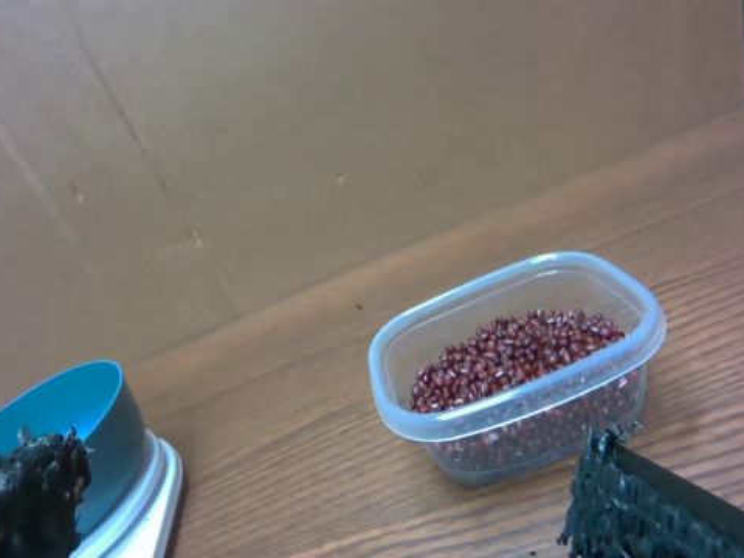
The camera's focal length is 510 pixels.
### Which direction and how far sideways to align the fingertips with the white scale at 130,533?
14.2 centimetres to the left

### Does pointing the jaws straight at the white scale at 130,533 require an upward or a downward shift in the gripper camera image?
down

### How much lateral travel brings the tool tip in line with the blue bowl at 86,400?
21.7 centimetres to the left

### In the direction the fingers point, how far is the blue bowl at 86,400 ahead of the jaws?
~27.6 centimetres

### What's the approach-axis offset to the white scale at 130,533 from the fingertips?
~16.7 centimetres

